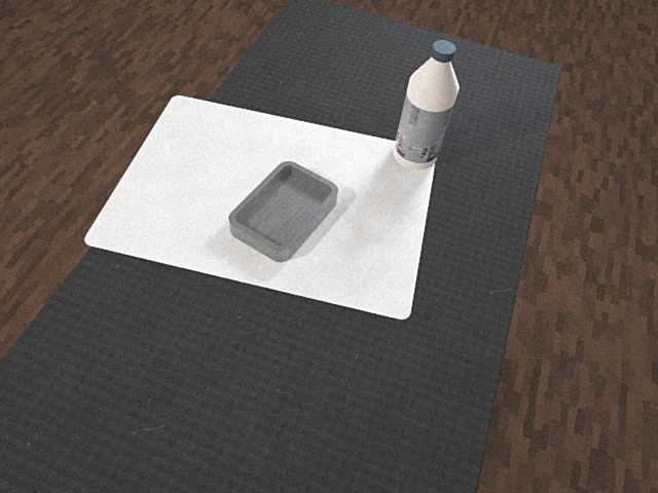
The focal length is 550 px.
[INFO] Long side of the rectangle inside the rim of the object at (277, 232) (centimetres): 13
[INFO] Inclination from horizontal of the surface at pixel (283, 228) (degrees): 0
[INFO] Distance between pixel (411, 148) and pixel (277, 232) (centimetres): 24
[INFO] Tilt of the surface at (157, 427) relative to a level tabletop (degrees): 0
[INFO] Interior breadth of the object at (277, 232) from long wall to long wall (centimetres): 8
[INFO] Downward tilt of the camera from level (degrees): 54
